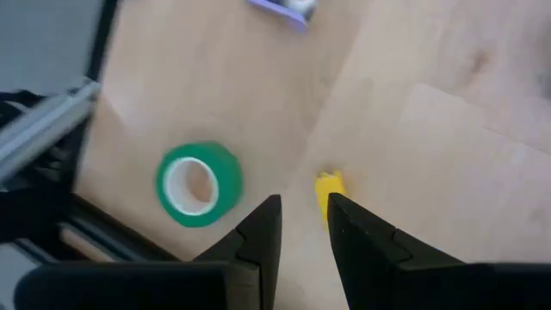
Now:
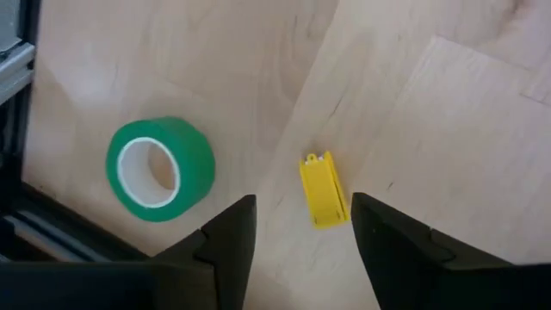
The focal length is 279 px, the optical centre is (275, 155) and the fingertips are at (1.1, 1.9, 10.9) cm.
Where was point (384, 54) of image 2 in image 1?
[381, 97]
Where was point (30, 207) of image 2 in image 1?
[83, 215]
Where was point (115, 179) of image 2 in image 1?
[162, 191]
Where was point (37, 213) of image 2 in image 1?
[88, 220]
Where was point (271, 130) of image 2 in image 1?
[292, 154]
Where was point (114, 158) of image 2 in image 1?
[163, 173]
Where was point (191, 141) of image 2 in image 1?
[227, 162]
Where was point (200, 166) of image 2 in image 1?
[232, 183]
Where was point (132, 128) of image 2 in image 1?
[179, 149]
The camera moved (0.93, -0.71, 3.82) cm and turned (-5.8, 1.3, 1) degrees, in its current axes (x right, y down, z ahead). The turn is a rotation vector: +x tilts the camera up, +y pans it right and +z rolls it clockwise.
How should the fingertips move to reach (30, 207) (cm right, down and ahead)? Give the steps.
In image 1: (83, 215)
Lens distortion: small
With the camera's turn undone = (83, 215) rotated by (5.8, -1.3, -1) degrees = (78, 190)
Shift in x = 78 - 30 = 48 px
Pixels from centre = 78 - 275 = -197 px
Depth = (focal length * move right - pixels from centre * move ahead) / shift = (279 * 0.93 - (-197) * 3.82) / 48 = (259.47 - (-752.54)) / 48 = 1012.01 / 48 = 21.1 cm
Right of the camera: about -18.8 cm
Down from the camera: about 4.0 cm
Offset = (right, down, depth) - fingertips = (-18.8, 4.0, 21.1) - (1.1, 1.9, 10.9) = (-19.9, 2.1, 10.2) cm
Would closing now pinch that exact spot? no
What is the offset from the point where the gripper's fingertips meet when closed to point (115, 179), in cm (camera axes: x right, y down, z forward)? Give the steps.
In image 1: (162, 191)
Lens distortion: small
With the camera's turn undone = (162, 191) rotated by (5.8, -1.3, -1) degrees = (156, 165)
Shift in x = 156 - 115 = 41 px
Pixels from centre = 156 - 275 = -119 px
Depth = (focal length * move right - pixels from centre * move ahead) / shift = (279 * 0.93 - (-119) * 3.82) / 41 = (259.47 - (-454.58)) / 41 = 714.05 / 41 = 17.4 cm
Right of the camera = (x - centre x) * depth / focal length = (115 - 275) * 17.4 / 279 = -10.0 cm
Down from the camera = (y - centre y) * depth / focal length = (179 - 155) * 17.4 / 279 = 1.5 cm
Offset = (right, down, depth) - fingertips = (-10.0, 1.5, 17.4) - (1.1, 1.9, 10.9) = (-11.1, -0.4, 6.5) cm
Would closing now pinch that exact spot? no
